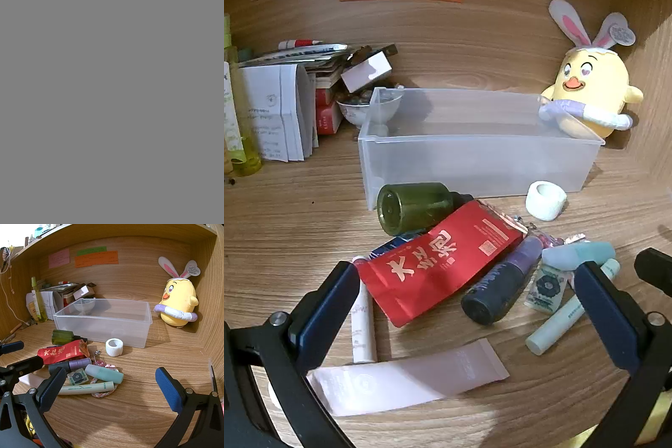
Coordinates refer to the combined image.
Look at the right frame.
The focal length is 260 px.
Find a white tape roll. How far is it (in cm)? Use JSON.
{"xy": [545, 199], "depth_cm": 24.5}
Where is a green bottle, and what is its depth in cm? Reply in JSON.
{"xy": [413, 208], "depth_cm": 19.7}
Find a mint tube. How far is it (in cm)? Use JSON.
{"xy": [569, 312], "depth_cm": 15.5}
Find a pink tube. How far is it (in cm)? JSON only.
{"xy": [413, 379], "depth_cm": 11.6}
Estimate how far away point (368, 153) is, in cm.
20.5
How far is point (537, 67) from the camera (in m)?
0.463
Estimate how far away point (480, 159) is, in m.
0.242
